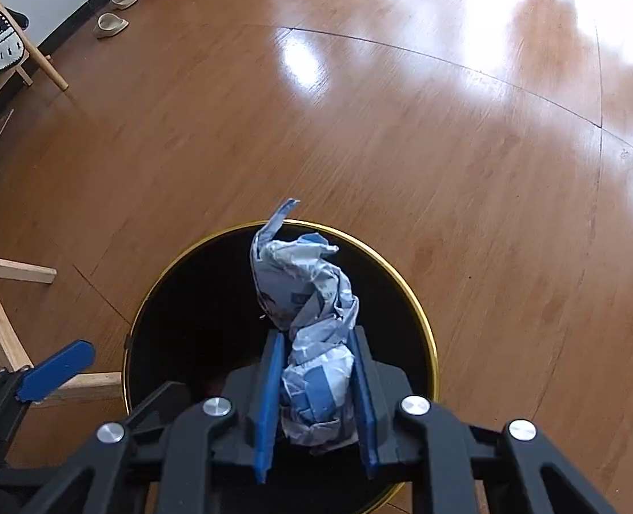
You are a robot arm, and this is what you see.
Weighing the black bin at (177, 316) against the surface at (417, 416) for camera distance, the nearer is the surface at (417, 416).
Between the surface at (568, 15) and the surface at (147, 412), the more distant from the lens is the surface at (568, 15).
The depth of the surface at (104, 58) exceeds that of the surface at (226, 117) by 0.313 metres.
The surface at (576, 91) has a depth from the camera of 0.598 metres.
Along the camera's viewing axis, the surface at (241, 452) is 0.068 metres out.
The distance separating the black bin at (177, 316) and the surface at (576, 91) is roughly 0.923 metres.
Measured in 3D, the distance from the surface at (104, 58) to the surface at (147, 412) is 1.454 metres.
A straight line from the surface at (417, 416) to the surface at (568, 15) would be 1.332 metres long.
